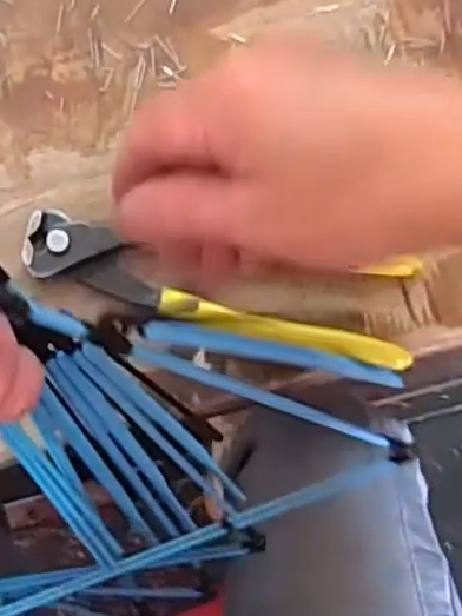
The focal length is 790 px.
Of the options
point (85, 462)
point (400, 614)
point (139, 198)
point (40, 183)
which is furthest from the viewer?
point (400, 614)

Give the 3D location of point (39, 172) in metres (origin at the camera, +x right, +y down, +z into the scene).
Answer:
(-0.085, -0.060, 0.346)

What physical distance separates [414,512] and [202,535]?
188 mm

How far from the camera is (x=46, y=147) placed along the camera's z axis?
0.350 metres

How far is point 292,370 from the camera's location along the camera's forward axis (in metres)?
0.334

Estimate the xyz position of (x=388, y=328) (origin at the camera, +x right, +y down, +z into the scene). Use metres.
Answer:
(0.066, 0.010, 0.347)

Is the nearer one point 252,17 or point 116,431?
point 116,431

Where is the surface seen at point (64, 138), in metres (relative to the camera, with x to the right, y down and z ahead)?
(-0.075, -0.075, 0.352)

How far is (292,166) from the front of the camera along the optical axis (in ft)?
0.700

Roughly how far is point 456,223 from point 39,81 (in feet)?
0.709

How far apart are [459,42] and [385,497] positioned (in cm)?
24.3

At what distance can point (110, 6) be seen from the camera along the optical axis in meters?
0.371

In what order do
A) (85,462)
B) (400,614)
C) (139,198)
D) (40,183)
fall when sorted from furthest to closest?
1. (400,614)
2. (40,183)
3. (85,462)
4. (139,198)

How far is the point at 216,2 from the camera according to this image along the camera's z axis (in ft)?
1.240

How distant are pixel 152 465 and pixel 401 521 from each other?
0.195 m

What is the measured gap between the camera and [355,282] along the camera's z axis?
1.154ft

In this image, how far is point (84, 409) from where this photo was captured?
0.999ft

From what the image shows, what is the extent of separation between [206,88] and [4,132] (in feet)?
0.522

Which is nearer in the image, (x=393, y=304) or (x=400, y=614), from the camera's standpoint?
(x=393, y=304)

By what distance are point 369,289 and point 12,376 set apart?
18.2cm

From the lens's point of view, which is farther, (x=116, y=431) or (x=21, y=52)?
(x=21, y=52)

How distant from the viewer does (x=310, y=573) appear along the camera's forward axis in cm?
46.4

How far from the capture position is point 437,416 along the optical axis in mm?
1162
